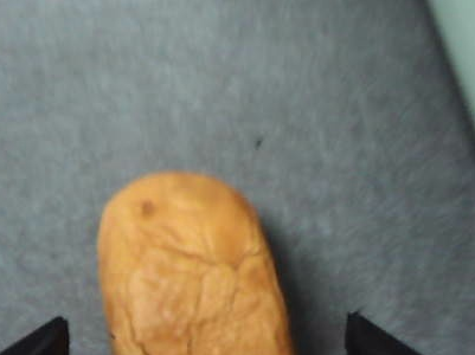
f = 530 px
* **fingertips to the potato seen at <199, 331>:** 0.2 in
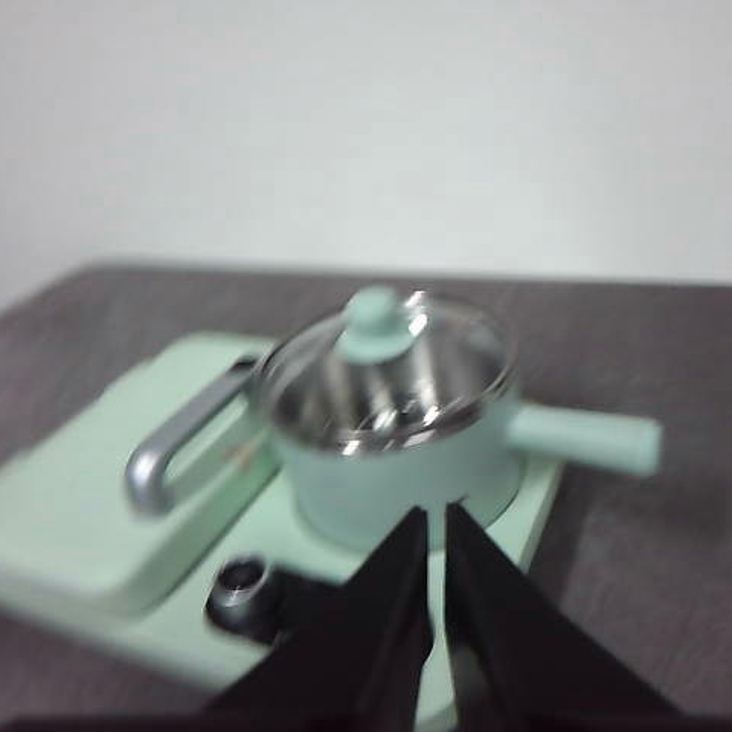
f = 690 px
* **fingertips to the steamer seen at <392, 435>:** 9.1 in
